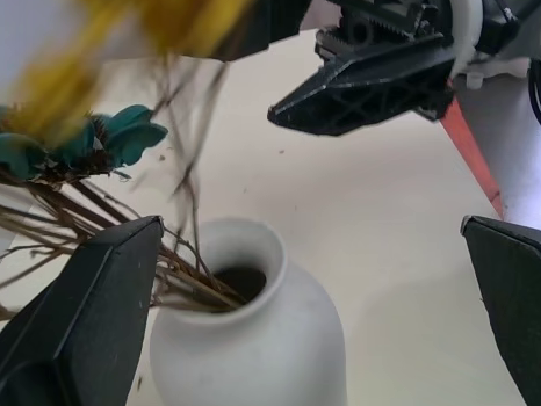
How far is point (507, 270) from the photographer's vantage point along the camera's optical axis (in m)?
0.086

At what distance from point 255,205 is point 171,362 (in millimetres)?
223

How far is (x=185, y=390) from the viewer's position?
165 mm

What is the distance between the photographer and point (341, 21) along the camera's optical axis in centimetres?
19.5

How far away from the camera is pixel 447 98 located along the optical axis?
0.557ft

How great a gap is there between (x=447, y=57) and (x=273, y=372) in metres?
0.126

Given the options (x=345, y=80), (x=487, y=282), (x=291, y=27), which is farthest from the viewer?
(x=291, y=27)

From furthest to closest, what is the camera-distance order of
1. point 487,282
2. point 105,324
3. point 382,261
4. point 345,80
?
point 382,261
point 345,80
point 487,282
point 105,324

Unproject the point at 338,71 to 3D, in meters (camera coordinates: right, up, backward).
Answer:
(0.021, 0.040, -0.139)

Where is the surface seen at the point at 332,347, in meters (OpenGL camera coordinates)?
(0.024, -0.057, -0.181)

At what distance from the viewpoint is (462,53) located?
7.46 inches

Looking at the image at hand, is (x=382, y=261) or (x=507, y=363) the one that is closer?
(x=507, y=363)

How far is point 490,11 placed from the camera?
0.641 feet

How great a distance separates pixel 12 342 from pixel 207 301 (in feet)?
0.336

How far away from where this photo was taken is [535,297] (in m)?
0.077

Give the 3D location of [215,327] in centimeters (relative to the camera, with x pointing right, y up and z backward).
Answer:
(-1.9, -4.3, -15.9)

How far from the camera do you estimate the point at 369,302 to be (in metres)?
0.296

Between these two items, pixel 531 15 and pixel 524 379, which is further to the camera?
pixel 531 15

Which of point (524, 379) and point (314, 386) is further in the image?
point (314, 386)

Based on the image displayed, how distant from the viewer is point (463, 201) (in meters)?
0.350

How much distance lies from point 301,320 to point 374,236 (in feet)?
0.592

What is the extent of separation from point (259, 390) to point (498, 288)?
10.0 cm
